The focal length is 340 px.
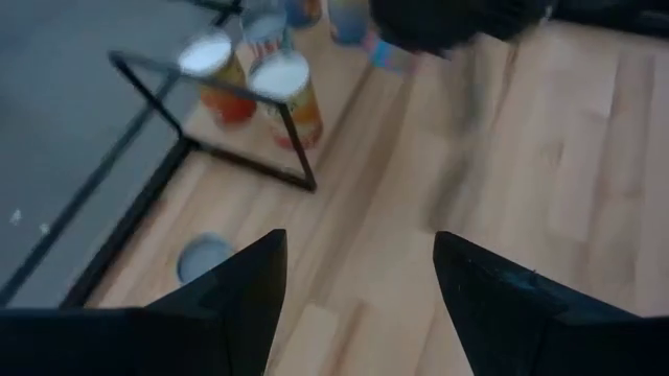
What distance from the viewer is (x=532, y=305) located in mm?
63

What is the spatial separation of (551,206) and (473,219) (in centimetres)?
9.7

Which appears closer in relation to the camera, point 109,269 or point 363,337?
point 363,337

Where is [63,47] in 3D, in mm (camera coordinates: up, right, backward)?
(856, -1627, -1993)

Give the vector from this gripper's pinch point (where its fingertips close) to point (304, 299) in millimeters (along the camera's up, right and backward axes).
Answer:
(-107, -47, -283)

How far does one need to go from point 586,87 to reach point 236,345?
587mm

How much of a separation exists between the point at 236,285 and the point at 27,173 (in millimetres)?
2134

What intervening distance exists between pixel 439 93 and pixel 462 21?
0.917ft

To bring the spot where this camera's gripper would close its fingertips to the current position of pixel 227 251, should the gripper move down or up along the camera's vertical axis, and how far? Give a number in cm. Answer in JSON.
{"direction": "down", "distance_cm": 4.7}

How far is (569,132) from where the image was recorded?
450 mm

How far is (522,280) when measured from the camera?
0.234 feet

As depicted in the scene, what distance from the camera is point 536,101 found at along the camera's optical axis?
476 millimetres

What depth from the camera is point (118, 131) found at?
5.466 feet

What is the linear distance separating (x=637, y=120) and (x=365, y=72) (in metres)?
0.369

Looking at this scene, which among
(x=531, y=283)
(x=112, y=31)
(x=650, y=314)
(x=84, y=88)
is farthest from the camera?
(x=112, y=31)

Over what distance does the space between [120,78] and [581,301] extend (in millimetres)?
2243

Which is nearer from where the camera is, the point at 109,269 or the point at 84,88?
the point at 109,269

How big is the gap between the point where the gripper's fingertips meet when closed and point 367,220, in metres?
0.318

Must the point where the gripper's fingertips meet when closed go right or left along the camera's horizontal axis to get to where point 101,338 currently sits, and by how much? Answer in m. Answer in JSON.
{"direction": "left", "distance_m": 0.034}

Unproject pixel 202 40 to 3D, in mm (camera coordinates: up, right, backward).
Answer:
(175, -155, -389)

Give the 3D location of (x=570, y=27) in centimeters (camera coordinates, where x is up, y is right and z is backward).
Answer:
(25.9, 36.9, -52.9)

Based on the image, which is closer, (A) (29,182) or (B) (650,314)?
(B) (650,314)

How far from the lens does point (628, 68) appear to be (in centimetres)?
48.5

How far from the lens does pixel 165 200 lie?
0.468 meters

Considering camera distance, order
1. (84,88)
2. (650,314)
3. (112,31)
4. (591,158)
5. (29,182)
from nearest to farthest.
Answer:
(650,314) < (591,158) < (29,182) < (84,88) < (112,31)

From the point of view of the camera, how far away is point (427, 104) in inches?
19.39

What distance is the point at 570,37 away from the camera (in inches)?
20.52
